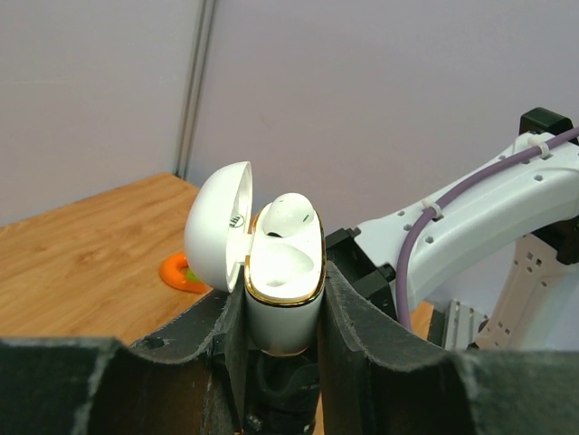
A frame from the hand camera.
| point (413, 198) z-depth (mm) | 803 |
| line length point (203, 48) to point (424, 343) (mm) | 927 |
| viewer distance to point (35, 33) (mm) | 571 |
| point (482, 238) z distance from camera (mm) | 289 |
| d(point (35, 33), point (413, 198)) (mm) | 708 |
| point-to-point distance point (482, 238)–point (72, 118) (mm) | 687 |
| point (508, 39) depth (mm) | 648 |
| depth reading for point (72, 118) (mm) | 687 |
